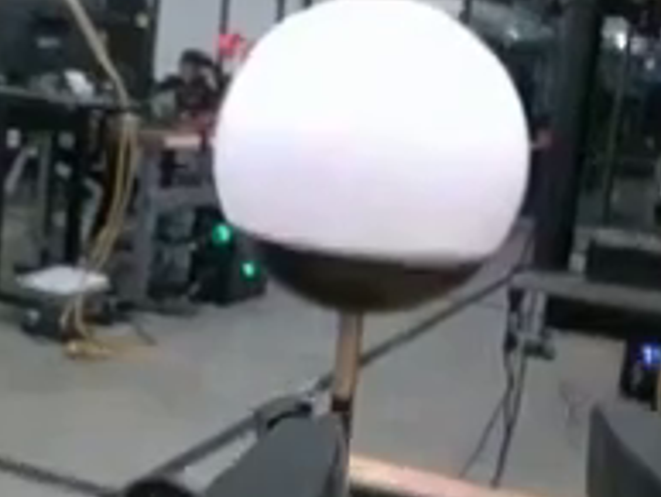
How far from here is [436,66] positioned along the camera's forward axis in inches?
26.35

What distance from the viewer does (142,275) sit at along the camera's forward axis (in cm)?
538.4

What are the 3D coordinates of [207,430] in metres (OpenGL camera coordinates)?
(-0.423, -0.626, -3.850)

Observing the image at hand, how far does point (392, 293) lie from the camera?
67.2 centimetres

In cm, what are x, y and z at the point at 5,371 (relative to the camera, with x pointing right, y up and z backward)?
(-122.5, -46.5, -421.6)

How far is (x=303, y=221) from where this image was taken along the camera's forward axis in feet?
2.130

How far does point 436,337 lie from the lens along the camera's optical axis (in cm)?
529.7

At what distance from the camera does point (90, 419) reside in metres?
3.794

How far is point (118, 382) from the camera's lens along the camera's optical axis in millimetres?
4275

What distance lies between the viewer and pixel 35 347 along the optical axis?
4.573 m

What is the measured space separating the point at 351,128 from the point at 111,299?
4707 mm

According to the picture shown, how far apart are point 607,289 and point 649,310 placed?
5.8 centimetres

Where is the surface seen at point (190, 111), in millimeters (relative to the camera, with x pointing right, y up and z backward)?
(-678, 665, -5405)

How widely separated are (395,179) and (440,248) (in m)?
0.049

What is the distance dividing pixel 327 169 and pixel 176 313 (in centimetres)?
487.4

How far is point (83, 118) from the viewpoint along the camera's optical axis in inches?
202.68
